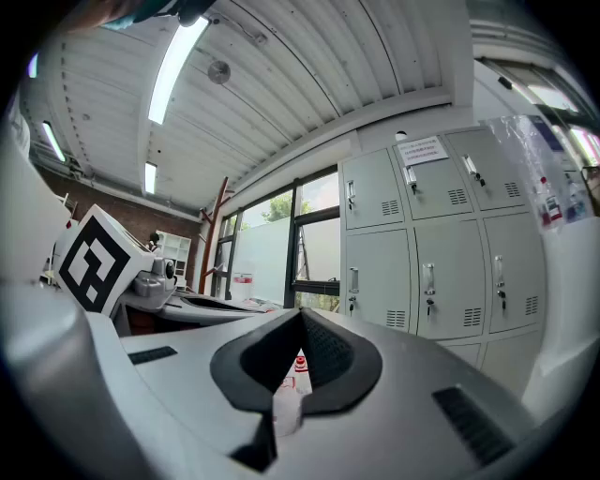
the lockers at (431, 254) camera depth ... 1.3 feet.
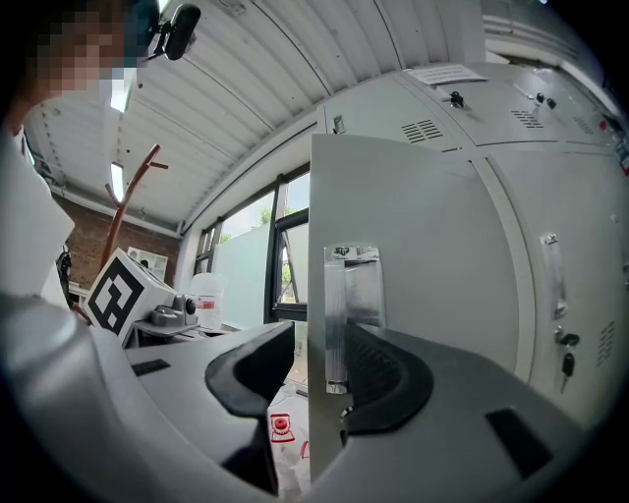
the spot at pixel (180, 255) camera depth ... 9.2 feet.
